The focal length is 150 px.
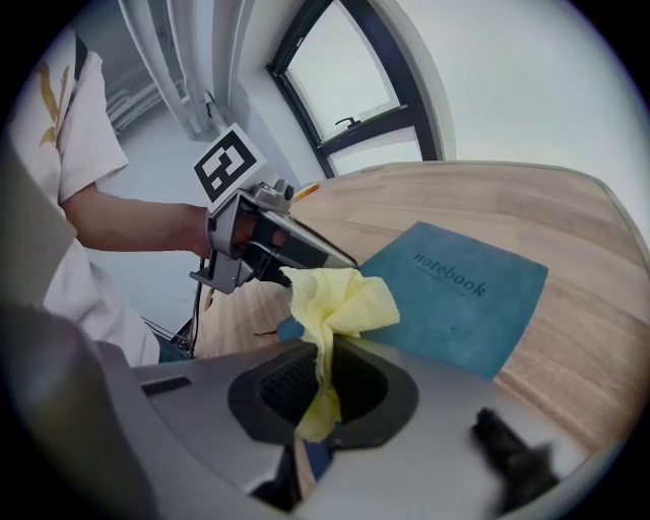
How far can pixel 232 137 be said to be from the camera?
0.326ft

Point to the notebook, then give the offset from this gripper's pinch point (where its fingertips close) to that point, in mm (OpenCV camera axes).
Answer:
(458,296), offset (104, -27, -14)

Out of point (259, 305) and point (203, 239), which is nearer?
point (203, 239)

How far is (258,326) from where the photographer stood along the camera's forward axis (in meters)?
0.185

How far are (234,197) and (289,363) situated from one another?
120 mm

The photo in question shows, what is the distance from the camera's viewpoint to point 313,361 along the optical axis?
0.274 ft

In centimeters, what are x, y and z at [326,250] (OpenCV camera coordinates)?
(-0.2, -0.9, 13.5)

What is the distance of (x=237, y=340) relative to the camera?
18.3cm

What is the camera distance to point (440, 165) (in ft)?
0.994

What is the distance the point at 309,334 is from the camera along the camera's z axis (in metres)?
0.093

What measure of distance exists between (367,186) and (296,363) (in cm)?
43.5

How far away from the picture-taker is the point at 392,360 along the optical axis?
65mm

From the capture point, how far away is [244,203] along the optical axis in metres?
0.116

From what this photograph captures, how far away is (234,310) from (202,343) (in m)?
0.095

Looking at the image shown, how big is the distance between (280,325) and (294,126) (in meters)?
1.451

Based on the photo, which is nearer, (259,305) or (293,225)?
(293,225)

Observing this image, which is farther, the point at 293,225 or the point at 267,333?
the point at 267,333

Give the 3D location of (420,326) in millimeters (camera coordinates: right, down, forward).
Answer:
(66, 47, 95)
